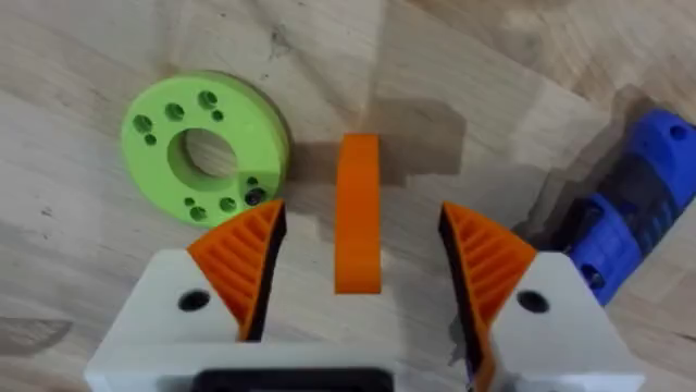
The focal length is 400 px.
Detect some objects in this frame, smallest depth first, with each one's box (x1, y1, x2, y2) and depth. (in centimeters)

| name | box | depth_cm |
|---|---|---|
| orange plastic block | [335, 134, 382, 294] | 16.7 |
| green plastic ring | [121, 72, 289, 226] | 20.6 |
| blue tool | [551, 109, 696, 306] | 21.0 |

